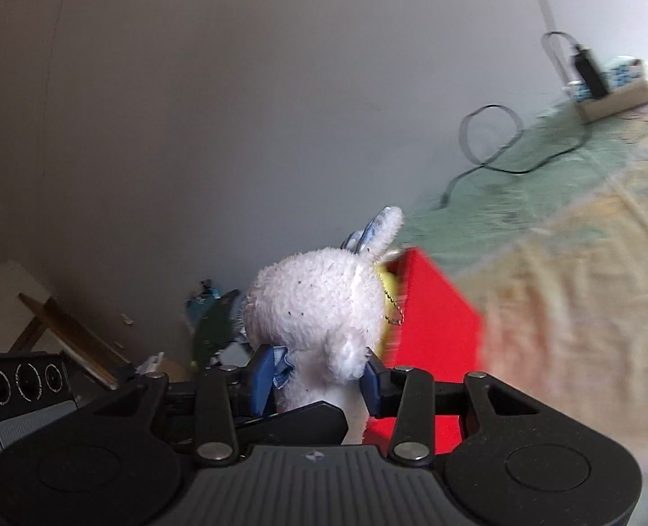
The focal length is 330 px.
(1) Where along the depth axis is the red box located at (434, 326), counting from the camera?
Solution: 29 centimetres
(2) From where the camera is, is the point at (599, 325) the more distant one compared to the rabbit located at (321, 304)?
Solution: Yes
(3) Compute the depth of the point at (84, 205) in camera coordinates.
Solution: 113 centimetres
(4) how much further is the point at (150, 154) than the point at (55, 400) from the cam
Solution: 72 centimetres
(5) Okay, how far behind the point at (515, 181) does the point at (194, 280) sit?
Solution: 74 centimetres
